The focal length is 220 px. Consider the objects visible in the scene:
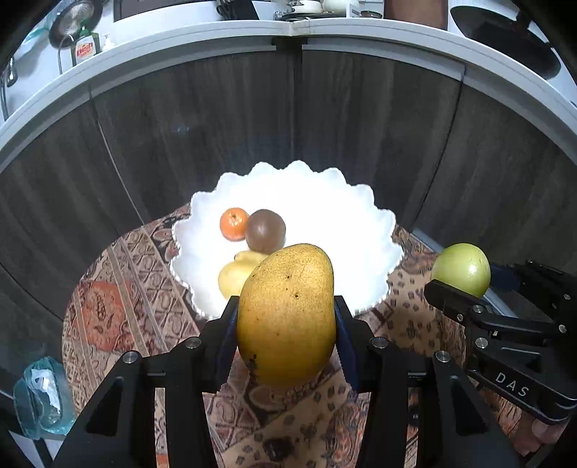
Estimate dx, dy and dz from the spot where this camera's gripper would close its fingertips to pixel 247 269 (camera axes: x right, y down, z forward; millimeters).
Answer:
(-40, -8, 97)

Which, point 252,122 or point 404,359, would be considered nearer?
point 404,359

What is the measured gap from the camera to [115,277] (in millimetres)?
280

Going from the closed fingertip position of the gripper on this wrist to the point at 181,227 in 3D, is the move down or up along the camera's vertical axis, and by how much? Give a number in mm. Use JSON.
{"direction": "up", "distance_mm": 56}

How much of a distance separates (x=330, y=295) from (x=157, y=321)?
0.25 m

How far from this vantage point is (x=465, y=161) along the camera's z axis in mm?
252

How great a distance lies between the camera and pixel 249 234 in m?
0.28

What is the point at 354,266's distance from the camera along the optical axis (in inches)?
10.96

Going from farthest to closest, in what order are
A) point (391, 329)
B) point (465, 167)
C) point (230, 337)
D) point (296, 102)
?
1. point (296, 102)
2. point (465, 167)
3. point (391, 329)
4. point (230, 337)

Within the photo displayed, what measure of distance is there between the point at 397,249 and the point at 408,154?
215mm

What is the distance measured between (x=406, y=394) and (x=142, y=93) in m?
0.48

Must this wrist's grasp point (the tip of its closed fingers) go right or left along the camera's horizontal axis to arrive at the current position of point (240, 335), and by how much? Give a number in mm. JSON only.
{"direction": "left", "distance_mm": 20}

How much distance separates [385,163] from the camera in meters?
0.39

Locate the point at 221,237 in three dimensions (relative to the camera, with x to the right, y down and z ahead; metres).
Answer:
(-0.093, -0.010, 0.313)

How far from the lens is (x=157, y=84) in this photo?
270mm

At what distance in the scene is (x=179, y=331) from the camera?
236 millimetres

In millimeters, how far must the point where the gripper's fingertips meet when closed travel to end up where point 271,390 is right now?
136

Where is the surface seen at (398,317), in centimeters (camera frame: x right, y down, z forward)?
(14.0, 9.2, 24.2)

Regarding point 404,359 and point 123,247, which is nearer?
point 404,359

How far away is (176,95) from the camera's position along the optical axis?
0.31 m

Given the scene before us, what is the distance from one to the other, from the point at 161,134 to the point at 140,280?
0.28m

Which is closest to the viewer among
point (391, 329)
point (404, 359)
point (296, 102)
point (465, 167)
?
point (404, 359)

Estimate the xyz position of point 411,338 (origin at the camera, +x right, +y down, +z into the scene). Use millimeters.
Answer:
(152, 115, 223)

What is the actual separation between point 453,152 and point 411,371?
0.36 metres

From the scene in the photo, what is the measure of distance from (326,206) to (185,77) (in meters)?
0.36

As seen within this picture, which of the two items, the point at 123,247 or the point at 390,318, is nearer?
the point at 390,318

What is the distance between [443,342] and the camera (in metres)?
0.21
